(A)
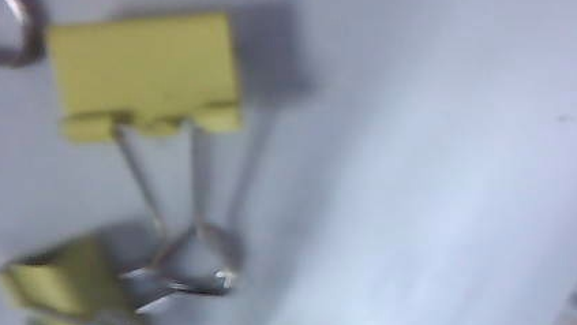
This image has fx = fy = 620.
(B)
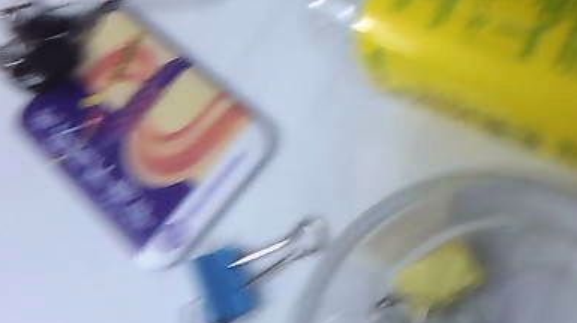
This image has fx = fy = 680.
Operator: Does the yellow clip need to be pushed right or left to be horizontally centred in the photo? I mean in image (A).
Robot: right
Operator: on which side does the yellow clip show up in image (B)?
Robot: right
